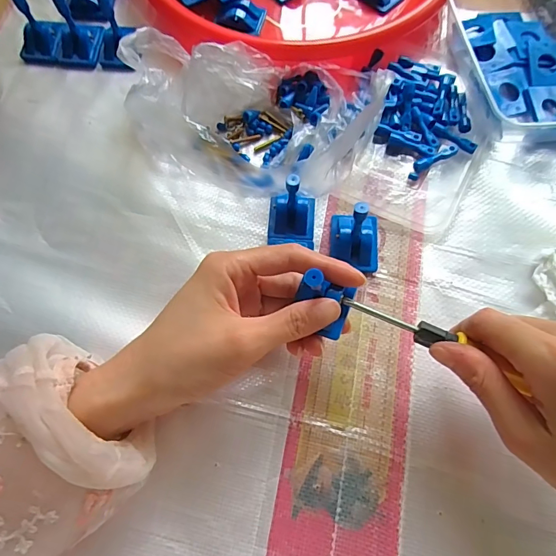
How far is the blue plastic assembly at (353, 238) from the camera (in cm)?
29.4
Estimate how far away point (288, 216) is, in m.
0.284
